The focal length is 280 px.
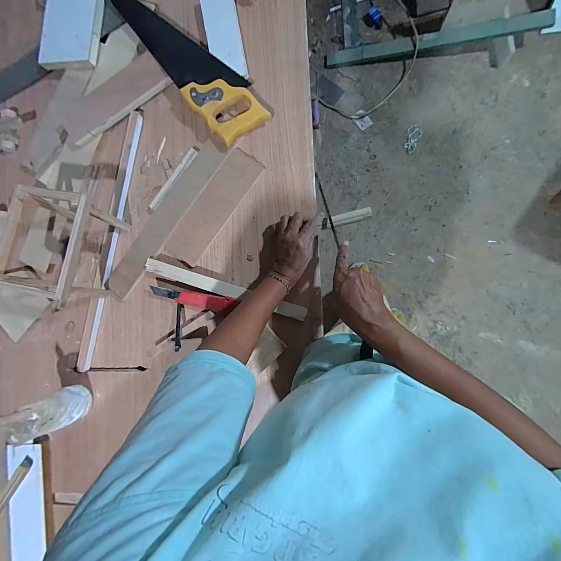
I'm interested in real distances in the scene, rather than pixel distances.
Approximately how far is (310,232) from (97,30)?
58.2 cm

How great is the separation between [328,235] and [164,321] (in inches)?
31.94

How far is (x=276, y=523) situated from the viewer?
6.68 inches

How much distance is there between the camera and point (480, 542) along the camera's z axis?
0.166 m

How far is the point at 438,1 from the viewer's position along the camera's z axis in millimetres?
1075

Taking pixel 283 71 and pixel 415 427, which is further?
pixel 283 71

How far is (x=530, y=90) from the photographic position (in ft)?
3.583

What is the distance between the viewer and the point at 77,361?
56.3 centimetres

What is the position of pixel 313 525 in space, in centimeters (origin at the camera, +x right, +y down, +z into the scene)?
(2.0, 14.9, 17.4)

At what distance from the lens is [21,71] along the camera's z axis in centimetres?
61.5

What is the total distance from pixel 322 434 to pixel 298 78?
1.857ft

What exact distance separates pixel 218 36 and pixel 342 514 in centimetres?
71.2

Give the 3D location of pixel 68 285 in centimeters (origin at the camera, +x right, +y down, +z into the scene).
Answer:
(-42.9, 0.9, 58.2)

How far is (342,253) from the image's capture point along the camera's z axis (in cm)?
42.1

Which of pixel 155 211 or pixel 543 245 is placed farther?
pixel 543 245

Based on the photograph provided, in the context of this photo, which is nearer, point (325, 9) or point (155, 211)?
point (155, 211)

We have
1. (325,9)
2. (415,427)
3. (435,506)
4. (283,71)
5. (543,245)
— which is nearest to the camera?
(435,506)

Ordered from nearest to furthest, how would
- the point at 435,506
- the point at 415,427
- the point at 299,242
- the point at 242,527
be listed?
the point at 242,527, the point at 435,506, the point at 415,427, the point at 299,242

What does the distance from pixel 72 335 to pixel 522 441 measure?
70.9 centimetres

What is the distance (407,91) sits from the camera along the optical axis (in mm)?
1179

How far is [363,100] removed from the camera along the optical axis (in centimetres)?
121.2

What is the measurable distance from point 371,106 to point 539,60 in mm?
639

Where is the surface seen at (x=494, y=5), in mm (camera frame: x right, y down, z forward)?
(770, -987, 1003)
